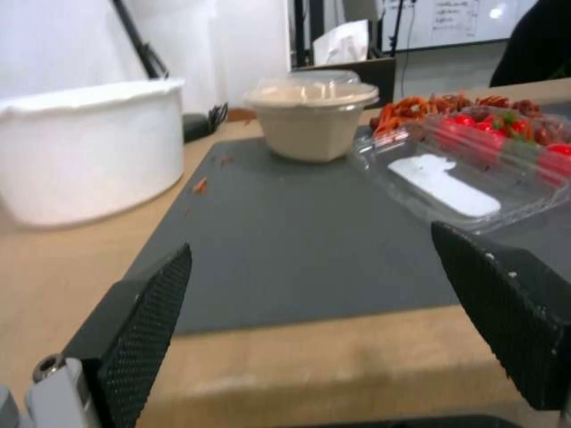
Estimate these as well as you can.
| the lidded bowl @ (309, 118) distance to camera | 321 millimeters |
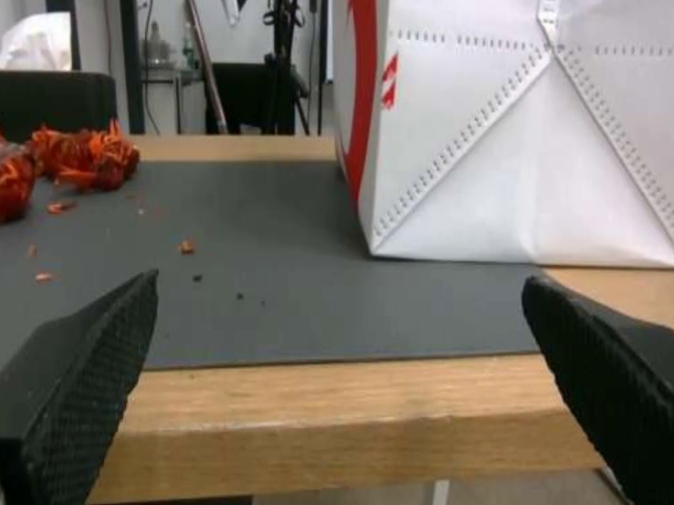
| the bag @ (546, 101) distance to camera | 242 millimeters |
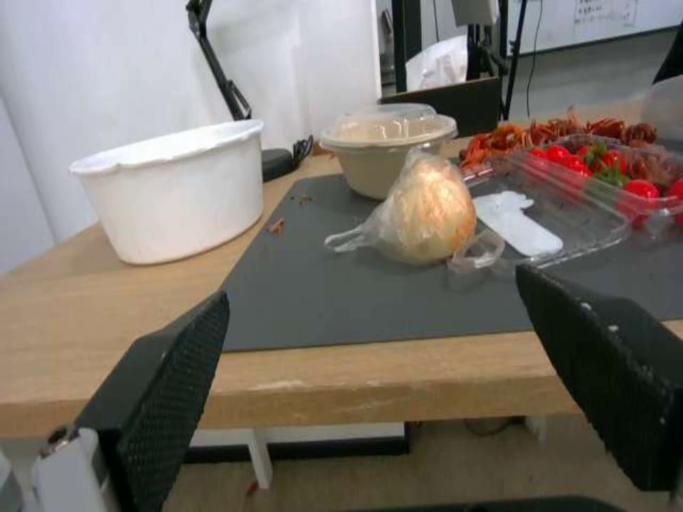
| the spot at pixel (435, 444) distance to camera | 1109 millimeters |
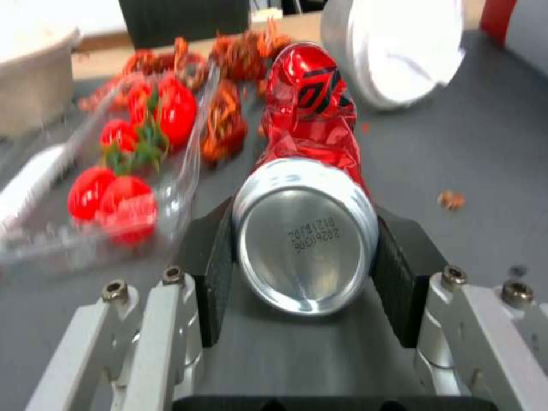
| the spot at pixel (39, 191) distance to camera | 199 millimeters |
